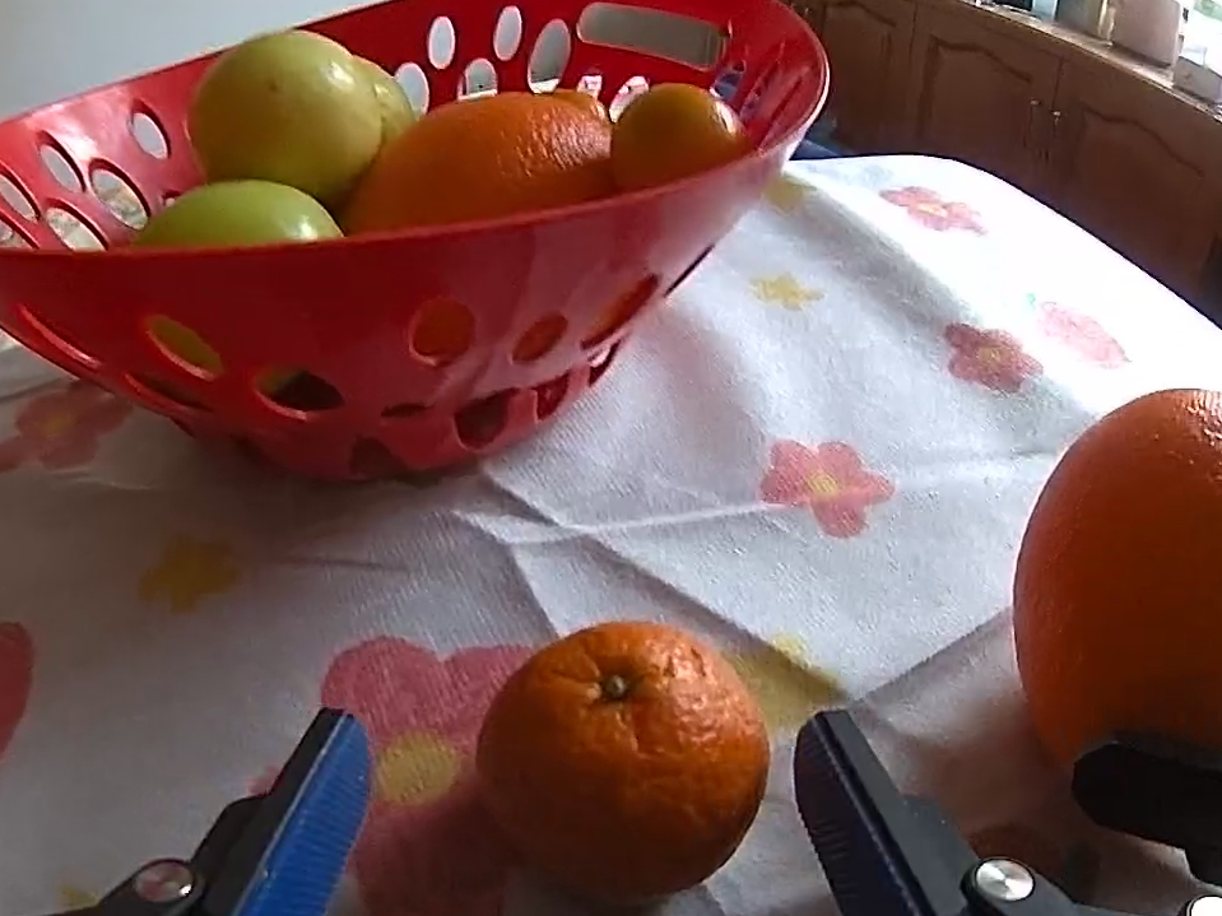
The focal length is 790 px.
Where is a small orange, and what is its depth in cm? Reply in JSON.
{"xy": [625, 748], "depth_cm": 10.6}
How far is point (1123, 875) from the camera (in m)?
0.119
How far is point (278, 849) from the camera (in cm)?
8.2
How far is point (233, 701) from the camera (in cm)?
15.2
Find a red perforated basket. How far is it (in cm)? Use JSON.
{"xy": [433, 345], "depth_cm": 12.8}
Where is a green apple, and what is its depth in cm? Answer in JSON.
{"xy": [284, 110], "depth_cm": 15.3}
